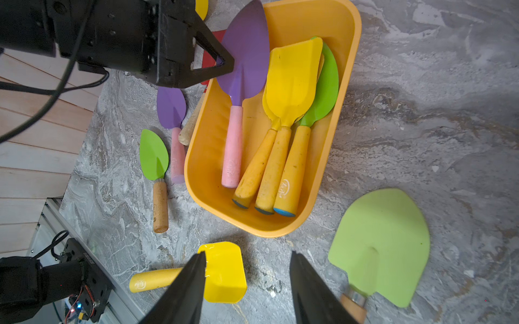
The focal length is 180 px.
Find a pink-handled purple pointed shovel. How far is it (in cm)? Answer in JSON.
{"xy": [246, 37], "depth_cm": 22.2}
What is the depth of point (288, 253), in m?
0.23
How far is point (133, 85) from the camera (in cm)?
44.9
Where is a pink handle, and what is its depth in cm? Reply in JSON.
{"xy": [231, 170], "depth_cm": 24.0}
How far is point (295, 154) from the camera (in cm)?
21.3
